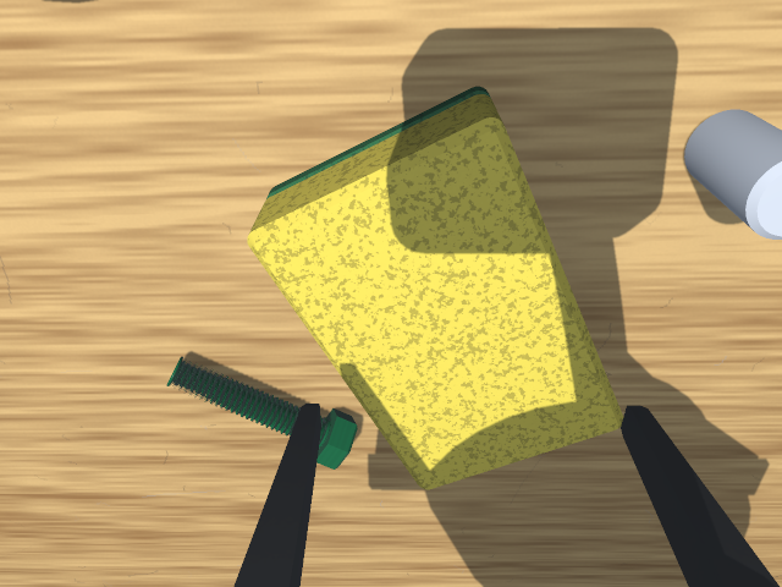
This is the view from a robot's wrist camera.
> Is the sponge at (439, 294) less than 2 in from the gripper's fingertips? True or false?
true
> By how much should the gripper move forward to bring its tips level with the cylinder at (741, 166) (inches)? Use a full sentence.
Along the gripper's pointing direction, the cylinder at (741, 166) lies ahead of the fingertips by 1.0 in.
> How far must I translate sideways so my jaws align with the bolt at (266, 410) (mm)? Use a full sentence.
To line the gripper up with the bolt at (266, 410), it needs to move 54 mm left.
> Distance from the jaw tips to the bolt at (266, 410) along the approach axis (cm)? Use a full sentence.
Along where the gripper points, the separation between its tips and the bolt at (266, 410) is 4.4 cm.
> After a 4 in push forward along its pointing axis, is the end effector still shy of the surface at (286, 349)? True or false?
false
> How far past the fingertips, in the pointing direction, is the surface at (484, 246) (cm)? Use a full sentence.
In the pointing direction, the distance still to close between the jaws and the surface at (484, 246) is 2.4 cm.
